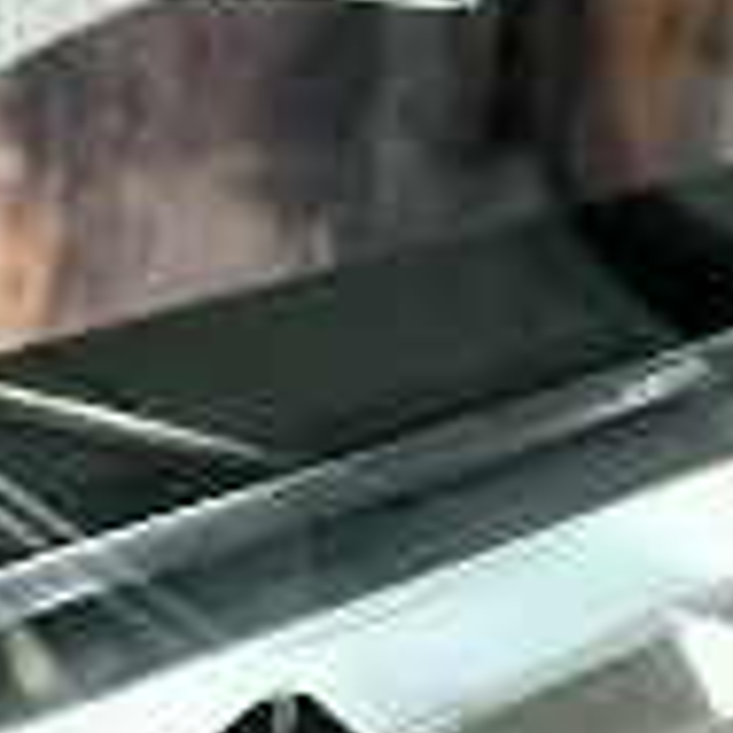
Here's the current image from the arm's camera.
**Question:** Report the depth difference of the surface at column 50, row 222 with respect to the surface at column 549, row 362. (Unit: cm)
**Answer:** -9.3 centimetres

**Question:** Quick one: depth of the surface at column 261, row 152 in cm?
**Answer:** 36.5 centimetres

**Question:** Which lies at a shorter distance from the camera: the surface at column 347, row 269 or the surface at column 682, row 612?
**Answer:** The surface at column 347, row 269

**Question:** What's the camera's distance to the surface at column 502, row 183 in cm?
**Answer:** 40.4 centimetres

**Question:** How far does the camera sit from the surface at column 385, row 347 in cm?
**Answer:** 40.2 centimetres

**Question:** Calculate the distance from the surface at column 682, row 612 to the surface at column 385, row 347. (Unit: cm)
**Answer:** 11.8 centimetres

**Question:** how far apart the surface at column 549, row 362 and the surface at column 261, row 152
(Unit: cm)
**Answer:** 10.3 centimetres

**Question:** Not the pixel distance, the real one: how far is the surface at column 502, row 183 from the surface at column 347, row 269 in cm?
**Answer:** 4.2 centimetres

